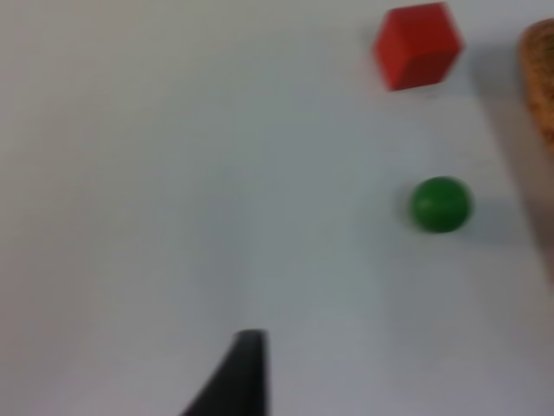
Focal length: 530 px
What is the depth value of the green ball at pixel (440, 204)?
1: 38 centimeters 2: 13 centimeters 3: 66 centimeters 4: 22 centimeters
1
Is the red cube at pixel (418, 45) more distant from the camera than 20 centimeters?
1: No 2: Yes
2
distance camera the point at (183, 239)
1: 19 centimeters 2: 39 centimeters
2
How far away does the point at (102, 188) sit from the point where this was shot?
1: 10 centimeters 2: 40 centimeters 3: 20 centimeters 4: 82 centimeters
2
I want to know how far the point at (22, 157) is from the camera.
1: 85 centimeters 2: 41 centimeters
2
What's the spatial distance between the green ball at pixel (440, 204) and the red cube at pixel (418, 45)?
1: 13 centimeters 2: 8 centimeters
1
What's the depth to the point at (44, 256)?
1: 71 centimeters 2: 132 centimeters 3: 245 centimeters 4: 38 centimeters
4
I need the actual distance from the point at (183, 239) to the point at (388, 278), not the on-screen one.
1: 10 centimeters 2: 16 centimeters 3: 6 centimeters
2
